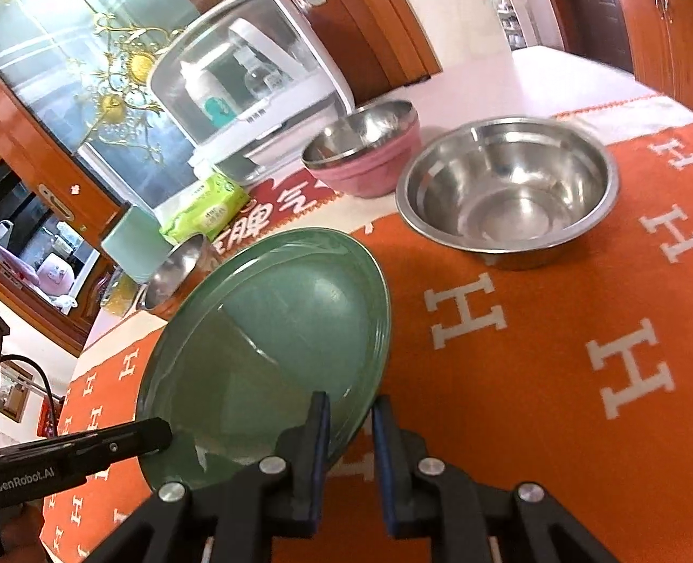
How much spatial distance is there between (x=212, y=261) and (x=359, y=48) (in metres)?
0.47

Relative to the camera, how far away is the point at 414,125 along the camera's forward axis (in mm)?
266

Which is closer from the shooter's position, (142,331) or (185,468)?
(185,468)

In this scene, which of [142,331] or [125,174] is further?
[125,174]

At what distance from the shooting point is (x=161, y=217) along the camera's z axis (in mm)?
447

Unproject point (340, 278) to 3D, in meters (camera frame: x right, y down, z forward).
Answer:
(-0.003, -0.001, 0.166)

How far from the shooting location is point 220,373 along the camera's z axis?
6.83 inches

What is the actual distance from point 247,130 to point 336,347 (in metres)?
0.43

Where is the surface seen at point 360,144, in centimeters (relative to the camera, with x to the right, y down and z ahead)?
(1.4, -14.6, 32.9)

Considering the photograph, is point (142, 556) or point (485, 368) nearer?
point (142, 556)

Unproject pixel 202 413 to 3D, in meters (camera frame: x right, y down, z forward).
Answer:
(-0.081, 0.071, 0.160)

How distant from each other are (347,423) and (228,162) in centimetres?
50.3

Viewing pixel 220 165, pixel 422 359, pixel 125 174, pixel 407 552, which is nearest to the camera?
pixel 407 552

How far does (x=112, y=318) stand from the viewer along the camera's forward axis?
1.801 feet

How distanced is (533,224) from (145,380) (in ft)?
0.94

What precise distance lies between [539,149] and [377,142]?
5.06 inches

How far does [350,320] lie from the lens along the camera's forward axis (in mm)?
148

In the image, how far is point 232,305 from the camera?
204mm

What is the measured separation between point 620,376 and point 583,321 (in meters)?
0.04

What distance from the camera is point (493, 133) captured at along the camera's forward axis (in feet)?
0.73

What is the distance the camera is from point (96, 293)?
1.30 metres

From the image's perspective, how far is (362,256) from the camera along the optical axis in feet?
0.53

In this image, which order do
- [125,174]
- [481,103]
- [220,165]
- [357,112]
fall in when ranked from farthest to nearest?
[125,174] → [220,165] → [481,103] → [357,112]
